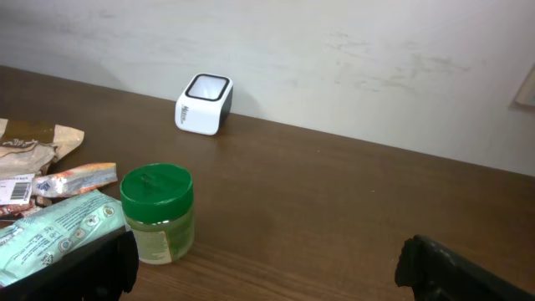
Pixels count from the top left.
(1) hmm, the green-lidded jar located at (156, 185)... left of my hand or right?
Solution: Left
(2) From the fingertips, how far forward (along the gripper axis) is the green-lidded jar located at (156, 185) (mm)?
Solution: ~148 mm
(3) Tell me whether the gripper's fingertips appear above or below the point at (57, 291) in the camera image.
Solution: Above
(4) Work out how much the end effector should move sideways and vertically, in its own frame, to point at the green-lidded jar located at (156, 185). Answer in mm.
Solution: Left by 104 mm; down by 67 mm
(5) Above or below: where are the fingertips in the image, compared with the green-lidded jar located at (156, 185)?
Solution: Below
